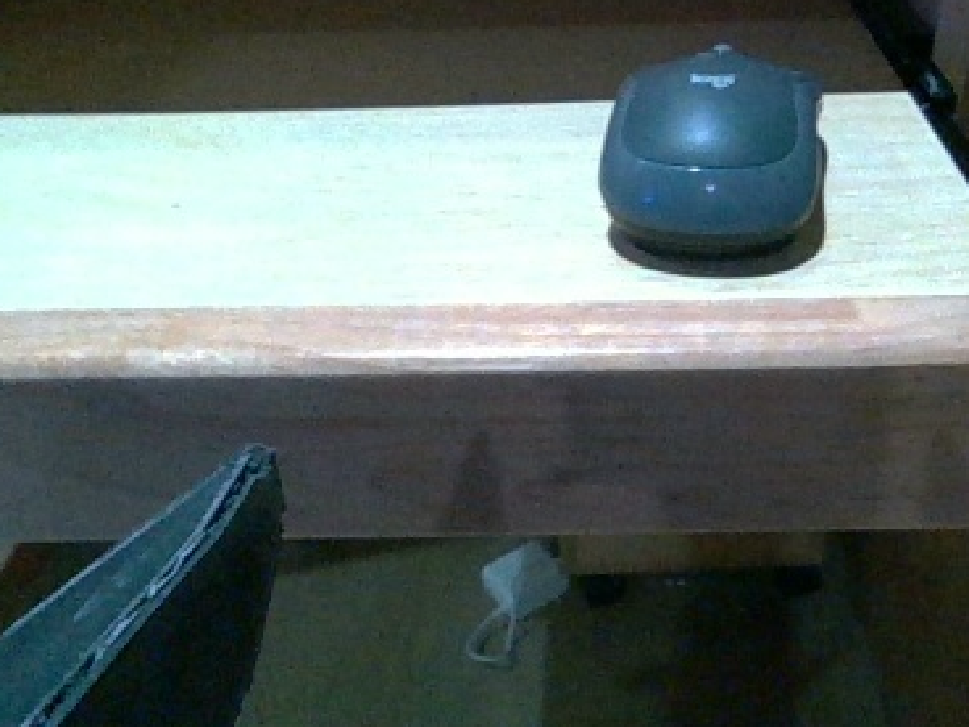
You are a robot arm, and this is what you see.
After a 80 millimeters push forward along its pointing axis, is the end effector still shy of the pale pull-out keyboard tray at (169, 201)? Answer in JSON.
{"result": true}
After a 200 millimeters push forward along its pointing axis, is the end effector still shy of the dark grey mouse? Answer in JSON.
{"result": false}
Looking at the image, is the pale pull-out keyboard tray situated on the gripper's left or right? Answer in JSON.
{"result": "left"}
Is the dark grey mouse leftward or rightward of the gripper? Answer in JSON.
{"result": "right"}
